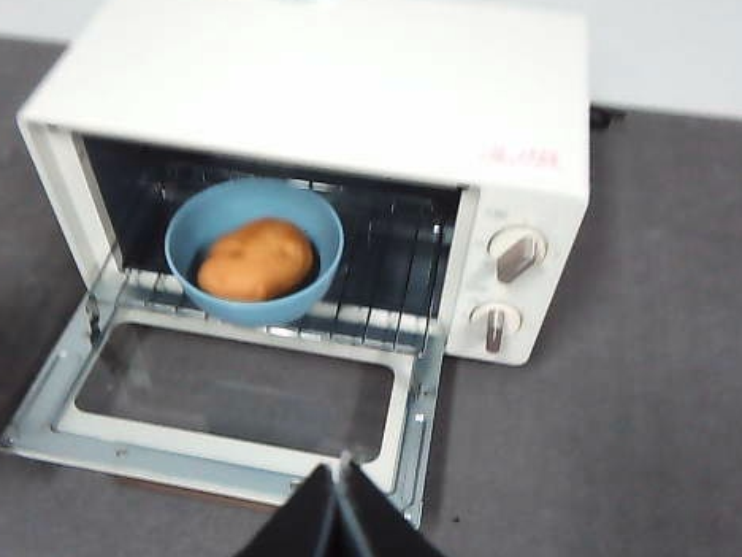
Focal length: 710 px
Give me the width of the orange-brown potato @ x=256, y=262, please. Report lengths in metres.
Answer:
roughly 0.084 metres
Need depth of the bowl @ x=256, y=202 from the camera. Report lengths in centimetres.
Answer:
Approximately 51.6 centimetres.
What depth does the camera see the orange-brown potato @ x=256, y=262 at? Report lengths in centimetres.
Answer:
I'd estimate 47.1 centimetres.
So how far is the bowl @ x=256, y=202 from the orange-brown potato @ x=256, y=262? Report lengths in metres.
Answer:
The distance is about 0.067 metres.
